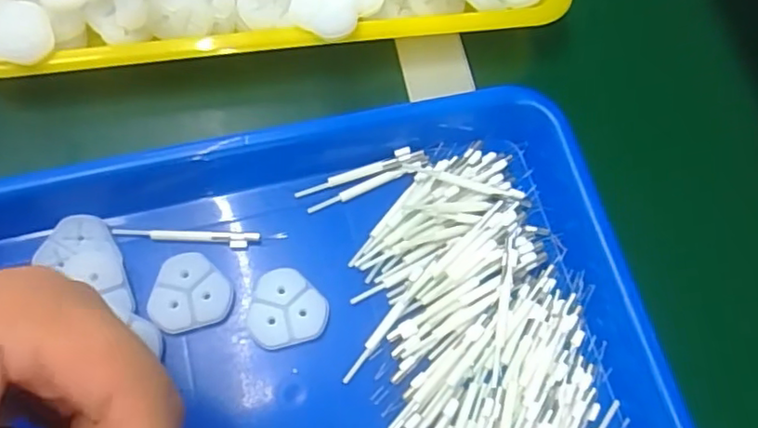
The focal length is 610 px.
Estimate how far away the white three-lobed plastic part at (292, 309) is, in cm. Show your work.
Opposite edges: (247, 311), (329, 310)
Actual size ≈ 3.9 cm
Apparent size = √((329 − 247)² + (311 − 310)²) = 82 px
Distance = focal length × actual size ÷ apparent size = 610 × 3.9 ÷ 82 = 29.0 cm
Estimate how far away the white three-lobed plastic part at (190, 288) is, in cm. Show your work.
Opposite edges: (148, 297), (234, 297)
Actual size ≈ 4.0 cm
Apparent size = 234 − 148 = 86 px
Distance = focal length × actual size ÷ apparent size = 610 × 4.0 ÷ 86 = 28.4 cm
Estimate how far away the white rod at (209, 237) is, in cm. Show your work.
Opposite edges: (113, 234), (260, 238)
Actual size ≈ 7.3 cm
Apparent size = √((260 − 113)² + (238 − 234)²) = 147 px
Distance = focal length × actual size ÷ apparent size = 610 × 7.3 ÷ 147 = 30.3 cm
